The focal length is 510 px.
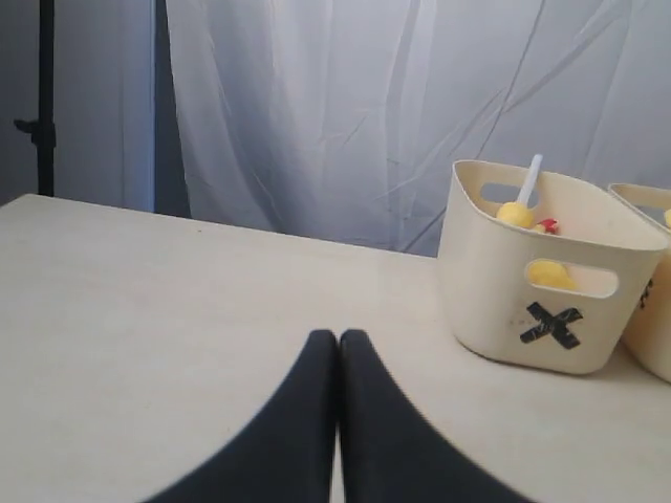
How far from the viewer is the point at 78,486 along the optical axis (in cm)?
31.9

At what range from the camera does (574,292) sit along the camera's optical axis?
45.6 cm

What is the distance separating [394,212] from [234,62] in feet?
1.179

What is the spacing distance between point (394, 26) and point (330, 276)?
0.376m

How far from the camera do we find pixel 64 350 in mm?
431

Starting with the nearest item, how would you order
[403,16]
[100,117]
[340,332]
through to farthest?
[340,332] < [403,16] < [100,117]

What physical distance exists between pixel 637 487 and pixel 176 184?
86.6cm

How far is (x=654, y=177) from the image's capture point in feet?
2.614

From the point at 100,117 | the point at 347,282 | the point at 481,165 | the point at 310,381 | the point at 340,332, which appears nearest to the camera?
the point at 310,381

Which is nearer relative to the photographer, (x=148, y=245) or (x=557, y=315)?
(x=557, y=315)

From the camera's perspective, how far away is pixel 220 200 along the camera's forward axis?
3.275 feet

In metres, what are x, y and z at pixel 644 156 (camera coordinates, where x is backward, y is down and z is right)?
(-0.784, -0.107, 0.465)

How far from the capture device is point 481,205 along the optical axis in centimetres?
67.7

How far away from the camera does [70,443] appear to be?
0.348 meters

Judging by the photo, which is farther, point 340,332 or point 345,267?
point 345,267

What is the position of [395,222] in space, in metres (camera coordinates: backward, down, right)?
(-0.865, -0.009, 0.102)

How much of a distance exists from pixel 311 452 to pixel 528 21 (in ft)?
2.529

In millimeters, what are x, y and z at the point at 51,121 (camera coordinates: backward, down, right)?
(-772, -158, -418)

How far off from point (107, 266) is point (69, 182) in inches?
21.12

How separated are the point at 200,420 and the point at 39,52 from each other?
2.026 feet

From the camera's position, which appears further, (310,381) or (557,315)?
(557,315)

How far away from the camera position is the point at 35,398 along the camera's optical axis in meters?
0.379

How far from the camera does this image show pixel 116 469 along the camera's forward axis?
33.4 cm
